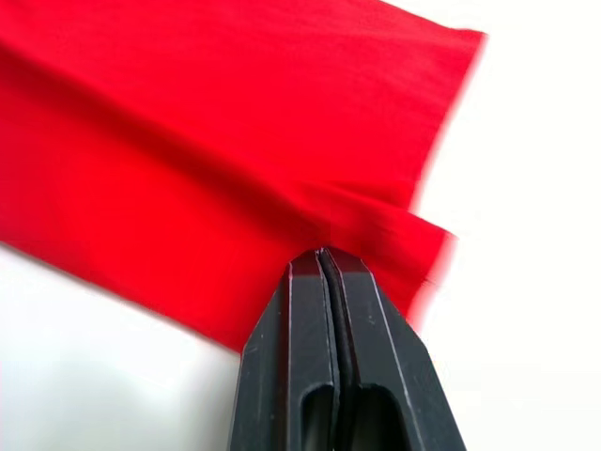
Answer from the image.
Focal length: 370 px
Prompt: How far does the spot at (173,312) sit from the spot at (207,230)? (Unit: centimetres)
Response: A string stretched from the spot at (207,230) to the spot at (173,312) would measure 2.3 centimetres.

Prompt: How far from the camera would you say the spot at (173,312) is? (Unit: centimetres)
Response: The spot at (173,312) sits 9.3 centimetres from the camera.

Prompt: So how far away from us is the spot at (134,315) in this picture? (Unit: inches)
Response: The camera is separated from the spot at (134,315) by 3.7 inches.

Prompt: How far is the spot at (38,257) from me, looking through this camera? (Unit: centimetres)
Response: Relative to the camera, the spot at (38,257) sits at a depth of 9.9 centimetres.

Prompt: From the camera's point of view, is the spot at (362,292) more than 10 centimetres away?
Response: no

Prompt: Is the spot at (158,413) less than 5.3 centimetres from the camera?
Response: no

